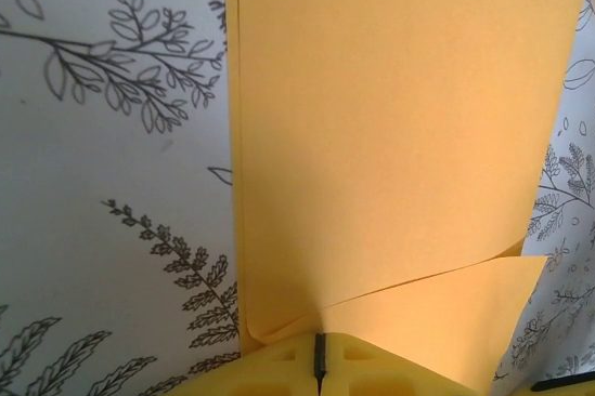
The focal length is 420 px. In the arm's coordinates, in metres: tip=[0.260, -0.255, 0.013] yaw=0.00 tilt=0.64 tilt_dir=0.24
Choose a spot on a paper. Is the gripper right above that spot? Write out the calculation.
Paper: at (397, 70)
Where the gripper would land: (315, 349)
Error right in the image ~ 0.020 m
Error up in the image ~ 0.059 m
Image right, in the arm's axes = (cos(yaw), sin(yaw)) = (cos(0.00), sin(0.00)) = (1.000, 0.000)
Image up, in the arm's axes = (-sin(yaw), cos(yaw)) = (0.000, 1.000)
Move = error right * image right + error up * image up = 0.020 * (1.000, 0.000) + 0.059 * (0.000, 1.000) = (0.020, 0.059) m
Goal = tip + move = (0.260, -0.255) + (0.020, 0.059) = (0.280, -0.196) m
Distance to move = sqrt(0.020**2 + 0.059**2) = 0.062 m
Lined up (within 0.02 m)? 0.062 >= 0.02, so no
